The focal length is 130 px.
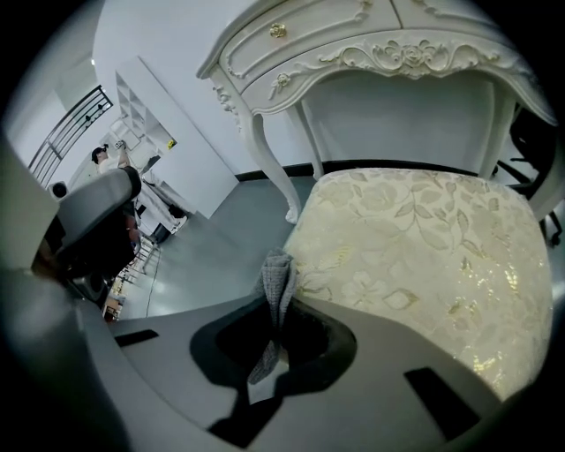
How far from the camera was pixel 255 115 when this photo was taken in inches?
12.72

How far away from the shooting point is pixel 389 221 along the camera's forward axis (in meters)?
0.099

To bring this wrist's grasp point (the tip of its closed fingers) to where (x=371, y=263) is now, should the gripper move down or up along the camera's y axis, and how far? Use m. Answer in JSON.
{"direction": "up", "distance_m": 0.025}

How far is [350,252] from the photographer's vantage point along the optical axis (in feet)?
0.341

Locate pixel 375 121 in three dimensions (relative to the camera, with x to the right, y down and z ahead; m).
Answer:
(0.438, -0.489, 0.435)

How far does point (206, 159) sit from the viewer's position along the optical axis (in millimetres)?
1167

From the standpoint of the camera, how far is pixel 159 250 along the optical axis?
5.828 feet

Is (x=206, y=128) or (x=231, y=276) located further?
(x=206, y=128)

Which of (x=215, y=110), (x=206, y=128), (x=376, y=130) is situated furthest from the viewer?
(x=206, y=128)

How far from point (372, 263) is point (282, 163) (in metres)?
1.035

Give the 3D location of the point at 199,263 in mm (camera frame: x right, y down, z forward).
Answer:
(-687, 305, 1029)

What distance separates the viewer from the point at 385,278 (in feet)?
0.260

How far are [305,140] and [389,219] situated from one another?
2.293 feet

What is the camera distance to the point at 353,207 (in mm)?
126

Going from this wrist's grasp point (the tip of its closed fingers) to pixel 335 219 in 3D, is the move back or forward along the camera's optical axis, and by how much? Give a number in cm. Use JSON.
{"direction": "forward", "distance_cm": 2.3}

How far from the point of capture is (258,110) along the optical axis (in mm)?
288

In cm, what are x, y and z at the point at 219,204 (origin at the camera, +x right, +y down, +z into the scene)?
(-67.0, -26.2, 139.1)

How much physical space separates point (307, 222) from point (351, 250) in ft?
0.190

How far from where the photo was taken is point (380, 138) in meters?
0.483

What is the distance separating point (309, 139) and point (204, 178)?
1.099 m

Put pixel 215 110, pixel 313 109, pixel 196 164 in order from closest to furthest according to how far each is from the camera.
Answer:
pixel 313 109 → pixel 215 110 → pixel 196 164

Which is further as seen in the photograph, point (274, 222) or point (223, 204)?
point (223, 204)

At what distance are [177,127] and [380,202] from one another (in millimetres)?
1566

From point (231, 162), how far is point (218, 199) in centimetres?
42.4

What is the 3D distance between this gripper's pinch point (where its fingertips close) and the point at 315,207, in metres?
0.103

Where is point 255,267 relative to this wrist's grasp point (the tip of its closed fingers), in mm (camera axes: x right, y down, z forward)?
(-136, 177, 654)
